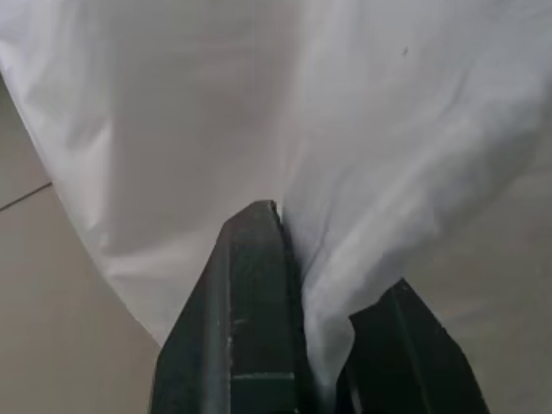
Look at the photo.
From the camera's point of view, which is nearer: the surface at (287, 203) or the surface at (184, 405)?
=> the surface at (184, 405)
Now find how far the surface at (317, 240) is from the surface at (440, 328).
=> around 1.7 cm
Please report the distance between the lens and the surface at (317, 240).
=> around 7.7 cm
